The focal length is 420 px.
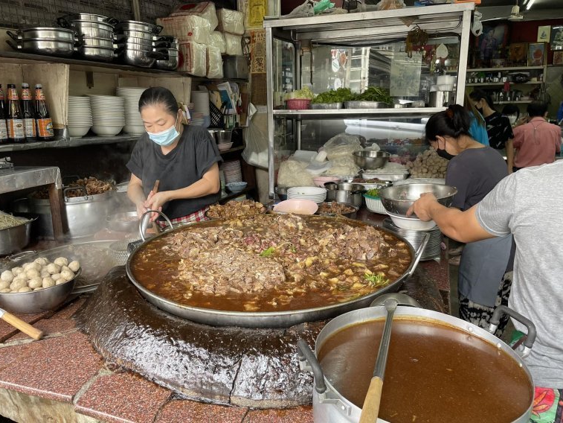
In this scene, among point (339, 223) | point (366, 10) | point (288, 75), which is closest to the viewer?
point (339, 223)

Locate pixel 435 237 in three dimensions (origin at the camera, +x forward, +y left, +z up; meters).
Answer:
(2.88, -1.06, -0.18)

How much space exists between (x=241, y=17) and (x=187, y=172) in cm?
376

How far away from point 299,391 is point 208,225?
1.60 metres

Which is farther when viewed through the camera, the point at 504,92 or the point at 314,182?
the point at 504,92

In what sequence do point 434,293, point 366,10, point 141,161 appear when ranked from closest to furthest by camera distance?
1. point 434,293
2. point 141,161
3. point 366,10

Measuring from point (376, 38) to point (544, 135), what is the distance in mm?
4129

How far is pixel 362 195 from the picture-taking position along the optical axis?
4.32m

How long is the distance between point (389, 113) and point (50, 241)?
12.6ft

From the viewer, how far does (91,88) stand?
4409 mm

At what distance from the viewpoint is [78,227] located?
3350mm

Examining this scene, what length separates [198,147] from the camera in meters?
3.43

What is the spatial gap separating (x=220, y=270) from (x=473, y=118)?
2.67 meters

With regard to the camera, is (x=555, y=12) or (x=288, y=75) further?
(x=555, y=12)

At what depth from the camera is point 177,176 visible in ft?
11.3

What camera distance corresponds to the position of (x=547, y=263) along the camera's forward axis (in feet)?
5.00

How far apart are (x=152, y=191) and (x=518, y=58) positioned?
13.1 meters

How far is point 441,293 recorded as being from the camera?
2512 millimetres

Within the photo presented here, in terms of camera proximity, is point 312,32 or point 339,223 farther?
point 312,32

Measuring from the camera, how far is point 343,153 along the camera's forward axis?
5.14 meters

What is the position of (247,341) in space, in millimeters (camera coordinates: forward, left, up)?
(1595, 131, -496)

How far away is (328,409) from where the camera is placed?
1.04m

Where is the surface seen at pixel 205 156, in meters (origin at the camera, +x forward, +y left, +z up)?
(3.42, 0.62, 0.45)
